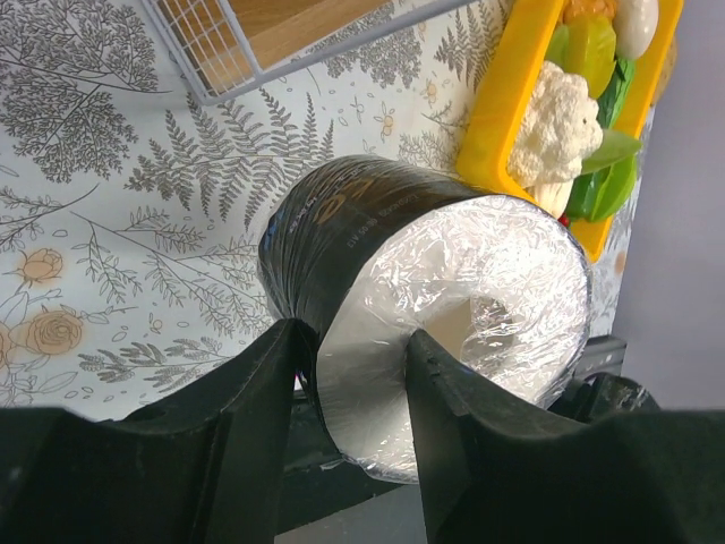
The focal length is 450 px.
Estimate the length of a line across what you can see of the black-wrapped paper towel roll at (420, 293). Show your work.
True span ≈ 8.1 cm
Edge pixels: (318, 352), (552, 218)
Span in the image = sqrt((552 - 318)^2 + (352 - 218)^2) = 270 px
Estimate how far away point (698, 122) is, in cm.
70.1
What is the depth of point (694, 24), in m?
0.71
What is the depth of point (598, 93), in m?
0.46
